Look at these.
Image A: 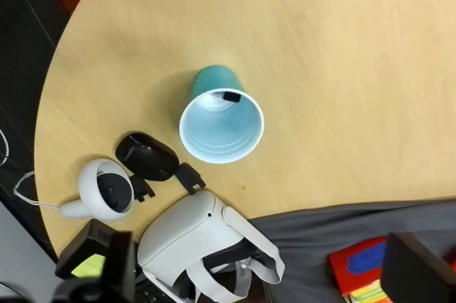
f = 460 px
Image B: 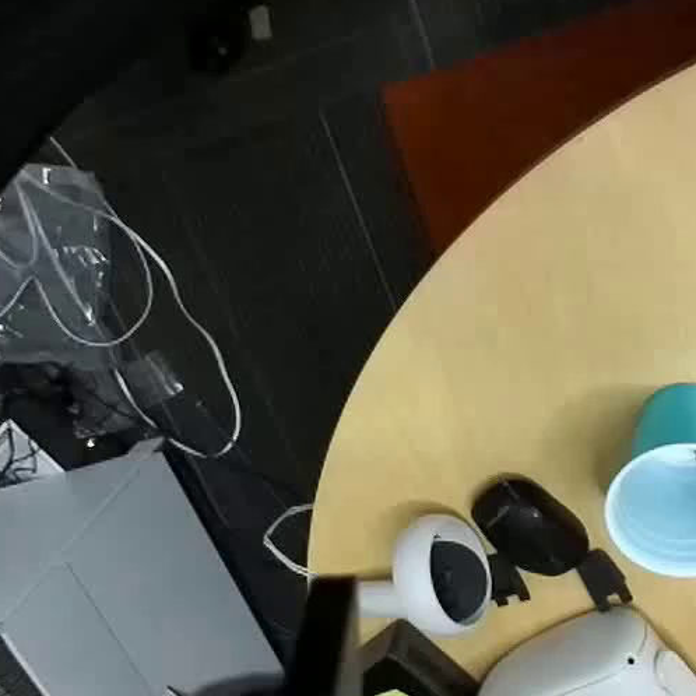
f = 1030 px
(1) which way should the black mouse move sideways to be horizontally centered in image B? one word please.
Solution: left
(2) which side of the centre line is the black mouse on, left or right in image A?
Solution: left
